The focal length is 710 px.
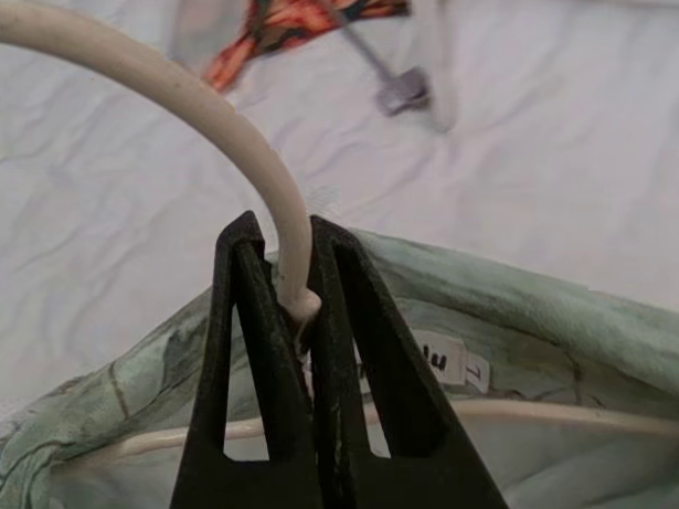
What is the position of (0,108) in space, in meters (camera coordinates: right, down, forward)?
(-0.363, -0.157, 0.714)

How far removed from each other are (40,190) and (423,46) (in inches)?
15.85

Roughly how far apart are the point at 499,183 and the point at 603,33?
0.712 feet

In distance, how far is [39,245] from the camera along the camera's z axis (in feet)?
2.05

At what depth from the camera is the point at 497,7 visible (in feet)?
2.53

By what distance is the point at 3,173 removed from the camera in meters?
0.67

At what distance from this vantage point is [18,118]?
706 millimetres

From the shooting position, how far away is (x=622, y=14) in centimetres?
75.6

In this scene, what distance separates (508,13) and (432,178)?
0.23 meters

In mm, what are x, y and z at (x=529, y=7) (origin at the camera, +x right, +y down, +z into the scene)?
(192, -256, 769)

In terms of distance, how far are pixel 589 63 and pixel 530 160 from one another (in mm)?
136

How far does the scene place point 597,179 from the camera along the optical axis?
0.65 metres

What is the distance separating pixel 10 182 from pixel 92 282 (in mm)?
155

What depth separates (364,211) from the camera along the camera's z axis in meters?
0.64

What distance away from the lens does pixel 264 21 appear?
2.455 ft

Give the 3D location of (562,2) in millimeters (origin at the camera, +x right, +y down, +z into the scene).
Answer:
(225, -259, 770)

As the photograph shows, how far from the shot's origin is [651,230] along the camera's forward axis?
62.0 cm

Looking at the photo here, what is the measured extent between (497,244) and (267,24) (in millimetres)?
341
